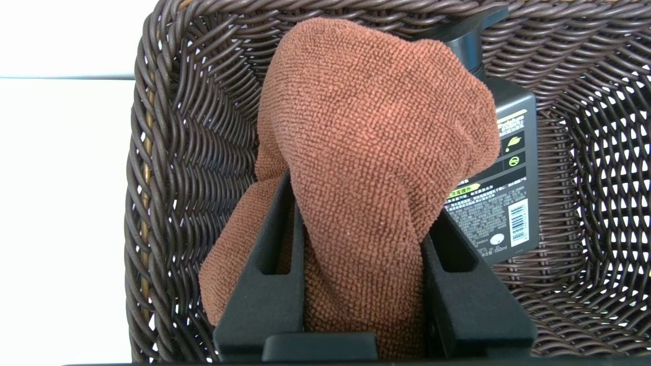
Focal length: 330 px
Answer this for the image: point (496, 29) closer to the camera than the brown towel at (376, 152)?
nope
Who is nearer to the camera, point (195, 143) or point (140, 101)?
The nearer one is point (140, 101).
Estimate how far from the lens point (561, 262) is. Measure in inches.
Point (561, 262) sits about 9 inches away.
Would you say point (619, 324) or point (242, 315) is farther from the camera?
Point (619, 324).
